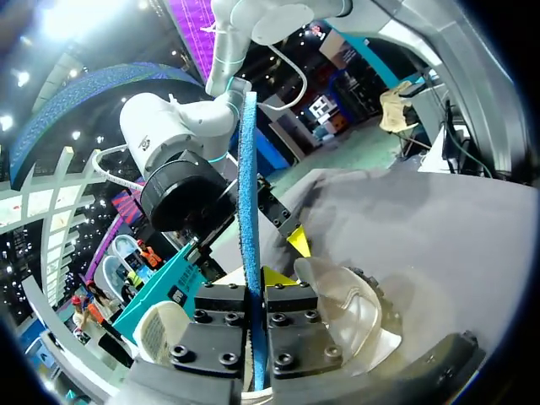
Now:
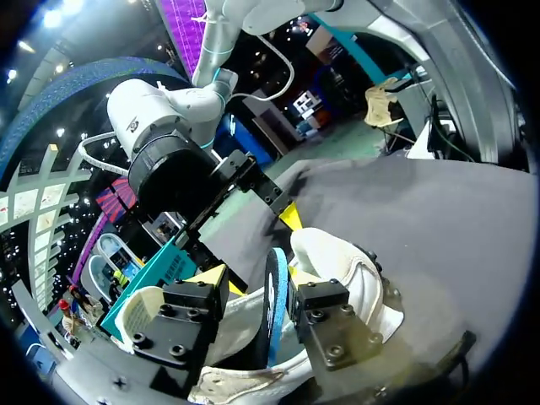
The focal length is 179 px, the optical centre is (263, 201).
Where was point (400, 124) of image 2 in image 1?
[415, 129]
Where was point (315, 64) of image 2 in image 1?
[330, 68]
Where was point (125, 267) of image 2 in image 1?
[139, 268]
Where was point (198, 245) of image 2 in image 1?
[209, 262]
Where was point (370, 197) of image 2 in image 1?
[383, 212]
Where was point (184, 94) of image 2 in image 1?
[196, 109]
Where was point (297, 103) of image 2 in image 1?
[313, 108]
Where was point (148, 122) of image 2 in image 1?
[159, 142]
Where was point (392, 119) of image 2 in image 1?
[407, 124]
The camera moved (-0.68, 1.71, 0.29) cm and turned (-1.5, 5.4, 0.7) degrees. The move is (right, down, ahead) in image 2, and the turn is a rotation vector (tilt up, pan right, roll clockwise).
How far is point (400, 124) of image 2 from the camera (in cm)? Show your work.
In image 1: (415, 129)
Lens distortion: too large to triangulate
Estimated depth ≈ 145.7 cm
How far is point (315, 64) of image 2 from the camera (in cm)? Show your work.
In image 1: (330, 68)
Lens distortion: too large to triangulate
Estimated depth ≈ 379.7 cm
